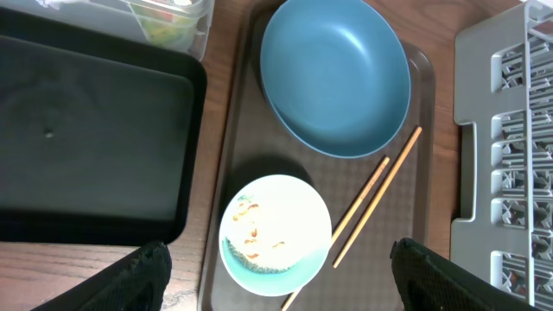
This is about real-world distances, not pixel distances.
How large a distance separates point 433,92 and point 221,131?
0.34 metres

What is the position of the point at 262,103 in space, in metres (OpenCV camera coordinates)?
(-0.020, -0.064, 0.339)

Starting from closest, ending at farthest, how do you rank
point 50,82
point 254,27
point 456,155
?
point 50,82
point 254,27
point 456,155

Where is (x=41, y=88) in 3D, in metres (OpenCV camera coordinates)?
(-0.224, -0.064, 0.262)

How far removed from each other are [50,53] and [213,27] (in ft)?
0.54

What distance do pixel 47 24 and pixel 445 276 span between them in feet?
1.07

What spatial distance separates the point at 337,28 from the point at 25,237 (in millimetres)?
406

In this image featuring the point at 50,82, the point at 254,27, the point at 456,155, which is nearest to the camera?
the point at 50,82

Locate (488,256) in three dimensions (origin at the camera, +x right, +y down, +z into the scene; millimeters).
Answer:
(283, 135, 375)

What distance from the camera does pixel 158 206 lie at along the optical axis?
28.8 centimetres

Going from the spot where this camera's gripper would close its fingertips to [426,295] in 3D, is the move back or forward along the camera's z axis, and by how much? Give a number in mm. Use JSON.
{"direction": "back", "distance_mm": 19}

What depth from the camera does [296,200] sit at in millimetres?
315

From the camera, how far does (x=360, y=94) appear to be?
0.38 metres

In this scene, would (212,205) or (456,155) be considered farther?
(456,155)

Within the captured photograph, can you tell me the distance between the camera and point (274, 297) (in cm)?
32.2

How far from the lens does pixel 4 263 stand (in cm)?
24.5

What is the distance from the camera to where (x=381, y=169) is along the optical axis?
387 millimetres

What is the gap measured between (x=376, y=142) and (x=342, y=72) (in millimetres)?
107

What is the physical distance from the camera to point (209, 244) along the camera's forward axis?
294mm

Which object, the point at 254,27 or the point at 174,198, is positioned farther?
the point at 254,27

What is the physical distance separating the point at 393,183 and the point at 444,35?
0.28m

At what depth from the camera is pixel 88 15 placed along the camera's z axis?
0.879 feet

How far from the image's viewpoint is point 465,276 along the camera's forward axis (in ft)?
0.21

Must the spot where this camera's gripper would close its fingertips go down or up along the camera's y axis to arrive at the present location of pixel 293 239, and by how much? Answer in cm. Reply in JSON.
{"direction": "down", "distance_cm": 6.1}

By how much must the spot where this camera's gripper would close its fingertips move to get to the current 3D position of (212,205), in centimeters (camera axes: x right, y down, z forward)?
(-7.2, 2.0, 21.5)

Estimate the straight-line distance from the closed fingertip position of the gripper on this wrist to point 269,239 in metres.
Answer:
0.23

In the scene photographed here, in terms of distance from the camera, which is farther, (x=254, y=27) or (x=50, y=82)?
(x=254, y=27)
